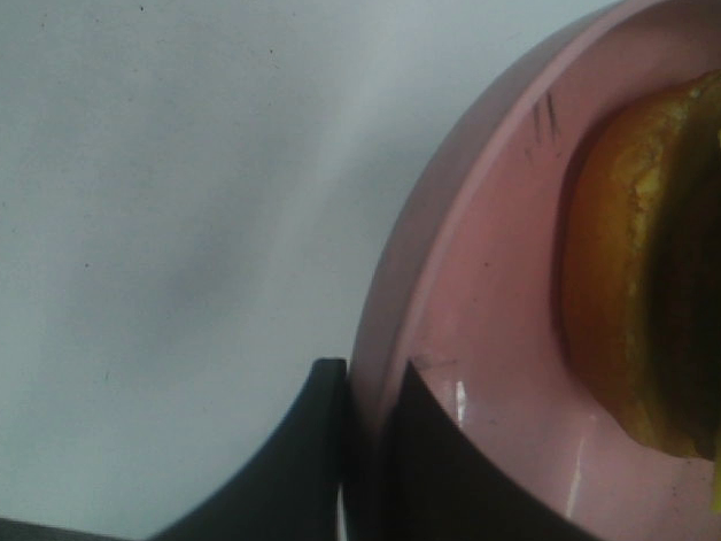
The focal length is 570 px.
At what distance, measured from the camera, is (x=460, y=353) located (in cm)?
14.8

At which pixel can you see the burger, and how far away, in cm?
(634,294), 14.9 cm

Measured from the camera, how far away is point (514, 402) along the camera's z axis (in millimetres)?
162

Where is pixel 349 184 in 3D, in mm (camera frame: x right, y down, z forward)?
(-5, -43, 284)

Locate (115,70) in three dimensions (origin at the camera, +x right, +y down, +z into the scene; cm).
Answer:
(-9.6, -7.8, 22.3)

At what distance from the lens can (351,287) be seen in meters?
0.29

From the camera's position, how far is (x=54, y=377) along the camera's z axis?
220mm

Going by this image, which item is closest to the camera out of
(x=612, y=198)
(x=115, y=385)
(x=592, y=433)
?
(x=612, y=198)

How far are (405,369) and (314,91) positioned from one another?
0.20 m

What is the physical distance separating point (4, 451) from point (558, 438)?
193 millimetres

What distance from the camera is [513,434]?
0.16 m

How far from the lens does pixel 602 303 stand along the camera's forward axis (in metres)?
0.15

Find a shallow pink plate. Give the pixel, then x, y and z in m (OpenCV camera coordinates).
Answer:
[487,260], at (0.033, -0.003, 0.149)

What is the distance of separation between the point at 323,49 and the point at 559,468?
20.6cm

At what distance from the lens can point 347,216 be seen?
285 millimetres

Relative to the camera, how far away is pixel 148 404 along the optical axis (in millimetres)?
239

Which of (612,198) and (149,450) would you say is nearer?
(612,198)

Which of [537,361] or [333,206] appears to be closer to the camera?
[537,361]

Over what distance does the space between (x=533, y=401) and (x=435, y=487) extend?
10.2cm
